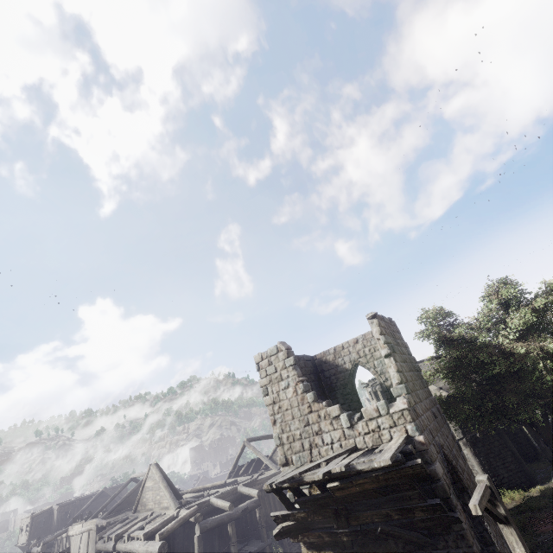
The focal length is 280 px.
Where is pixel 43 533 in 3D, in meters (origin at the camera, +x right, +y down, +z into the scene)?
(-31.42, 34.69, 37.31)

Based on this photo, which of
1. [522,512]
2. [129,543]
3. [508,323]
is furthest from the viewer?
[129,543]

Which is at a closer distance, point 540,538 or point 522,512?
point 540,538

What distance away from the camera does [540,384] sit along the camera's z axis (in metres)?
12.9

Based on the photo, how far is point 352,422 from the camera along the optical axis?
34.8ft

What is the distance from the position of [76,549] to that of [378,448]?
38170 mm

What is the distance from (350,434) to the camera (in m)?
10.6

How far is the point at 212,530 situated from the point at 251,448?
8.98 m

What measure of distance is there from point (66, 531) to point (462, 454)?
4250 cm

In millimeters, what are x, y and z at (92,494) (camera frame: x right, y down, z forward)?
(-27396, 32401, 41062)

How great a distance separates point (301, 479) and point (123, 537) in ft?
57.7

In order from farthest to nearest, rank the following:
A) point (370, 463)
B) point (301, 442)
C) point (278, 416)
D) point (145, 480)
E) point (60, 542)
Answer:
point (60, 542) → point (145, 480) → point (278, 416) → point (301, 442) → point (370, 463)

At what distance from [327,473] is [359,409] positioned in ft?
26.7

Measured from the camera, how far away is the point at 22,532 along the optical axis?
38.0m

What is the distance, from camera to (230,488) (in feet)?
68.9

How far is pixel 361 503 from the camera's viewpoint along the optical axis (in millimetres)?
8805

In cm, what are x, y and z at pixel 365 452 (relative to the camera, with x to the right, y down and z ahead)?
(309, 608, 956)

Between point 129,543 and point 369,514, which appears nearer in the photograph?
point 369,514

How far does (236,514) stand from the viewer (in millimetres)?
17875

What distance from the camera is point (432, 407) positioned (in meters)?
12.8

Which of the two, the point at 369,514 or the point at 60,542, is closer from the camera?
the point at 369,514

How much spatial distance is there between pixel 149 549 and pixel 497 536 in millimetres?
16880

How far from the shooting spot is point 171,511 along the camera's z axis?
18547mm
